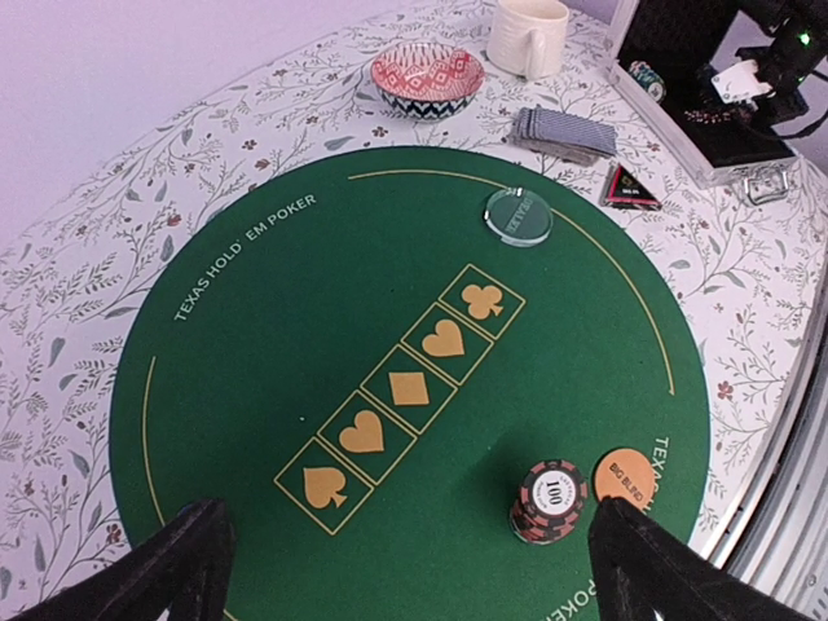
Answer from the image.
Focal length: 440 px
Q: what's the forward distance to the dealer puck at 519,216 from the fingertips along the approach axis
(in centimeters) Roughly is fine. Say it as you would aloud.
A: Thirty-one centimetres.
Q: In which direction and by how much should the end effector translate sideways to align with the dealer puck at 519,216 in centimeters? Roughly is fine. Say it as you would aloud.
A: Right by nine centimetres.
